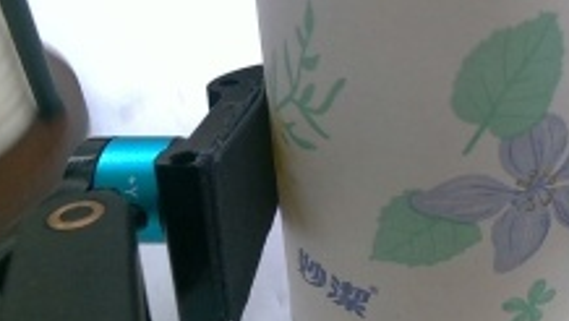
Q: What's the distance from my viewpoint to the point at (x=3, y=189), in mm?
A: 168mm
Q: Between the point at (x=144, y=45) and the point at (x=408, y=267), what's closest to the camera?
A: The point at (x=408, y=267)
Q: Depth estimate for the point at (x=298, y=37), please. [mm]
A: 72mm
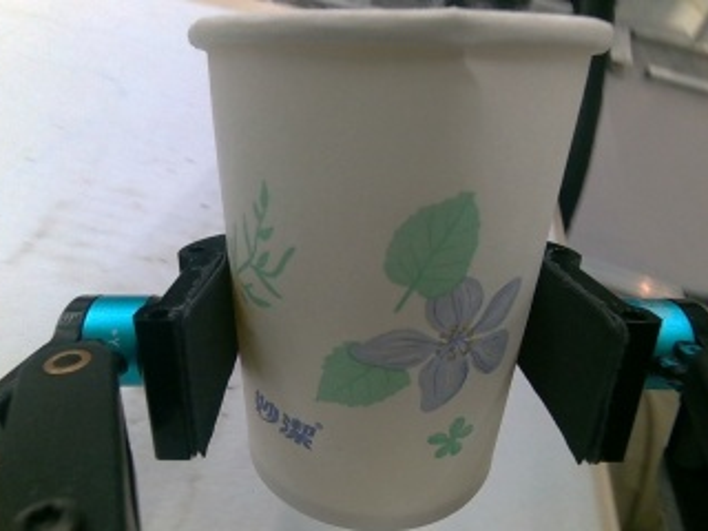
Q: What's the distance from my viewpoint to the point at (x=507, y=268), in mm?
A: 74mm
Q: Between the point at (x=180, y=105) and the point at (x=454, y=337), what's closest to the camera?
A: The point at (x=454, y=337)
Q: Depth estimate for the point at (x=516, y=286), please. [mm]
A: 78mm
